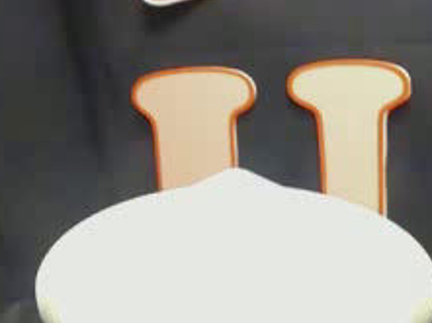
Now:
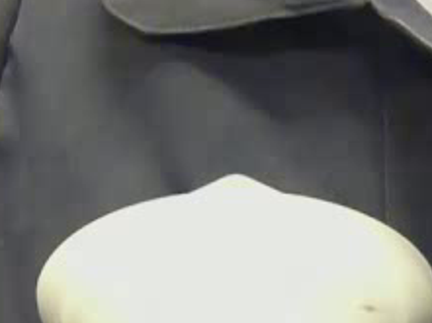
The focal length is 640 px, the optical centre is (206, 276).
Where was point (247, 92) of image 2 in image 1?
out of view
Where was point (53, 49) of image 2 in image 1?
out of view
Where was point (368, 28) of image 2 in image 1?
out of view
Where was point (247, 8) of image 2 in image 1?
out of view
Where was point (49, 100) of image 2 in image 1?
out of view
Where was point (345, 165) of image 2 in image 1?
out of view
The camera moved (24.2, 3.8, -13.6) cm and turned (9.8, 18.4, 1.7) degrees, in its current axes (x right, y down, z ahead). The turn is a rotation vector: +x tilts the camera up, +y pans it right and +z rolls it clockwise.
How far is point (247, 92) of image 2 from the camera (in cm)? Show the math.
Match in image 1: out of view, so can't triangulate
Depth by eye ≈ 19.4 cm
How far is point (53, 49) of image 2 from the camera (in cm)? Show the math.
Match in image 1: out of view, so can't triangulate
Depth by eye ≈ 20.5 cm
